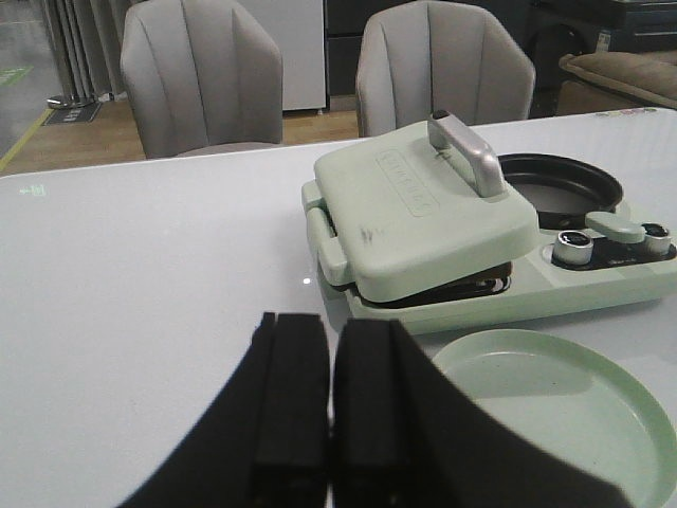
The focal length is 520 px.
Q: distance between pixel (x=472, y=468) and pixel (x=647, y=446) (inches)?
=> 15.6
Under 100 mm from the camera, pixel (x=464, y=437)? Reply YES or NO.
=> YES
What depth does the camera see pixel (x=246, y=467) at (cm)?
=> 6.7
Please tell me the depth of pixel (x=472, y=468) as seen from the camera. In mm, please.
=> 64
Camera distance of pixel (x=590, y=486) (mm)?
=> 62
